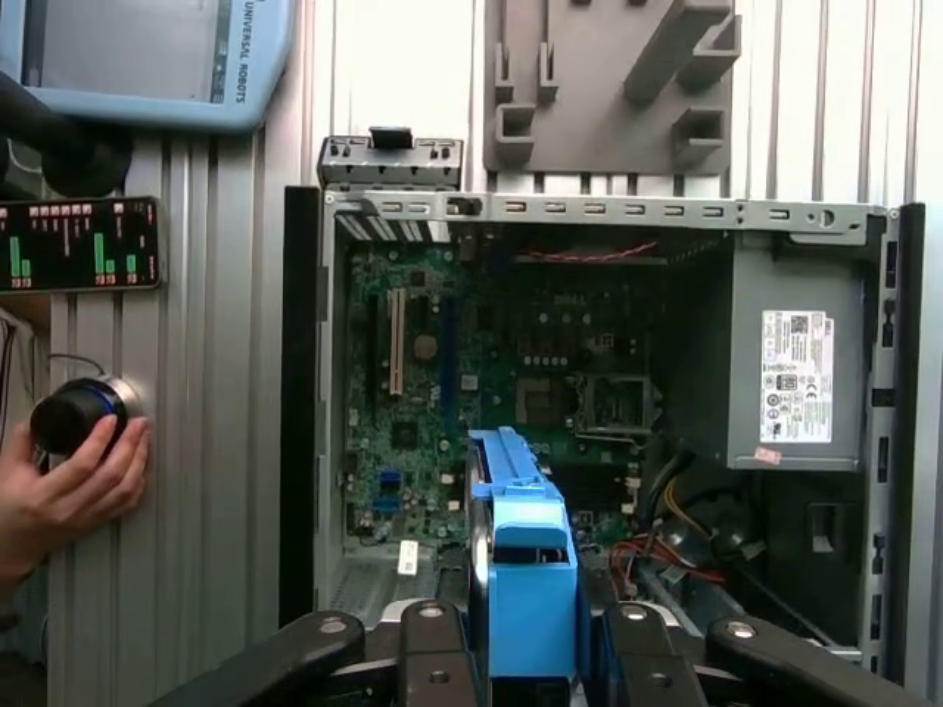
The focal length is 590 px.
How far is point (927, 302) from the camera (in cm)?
32.8
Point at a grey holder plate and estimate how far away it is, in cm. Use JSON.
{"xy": [600, 87], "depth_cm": 48.5}
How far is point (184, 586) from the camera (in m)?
0.500
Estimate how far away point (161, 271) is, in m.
0.482
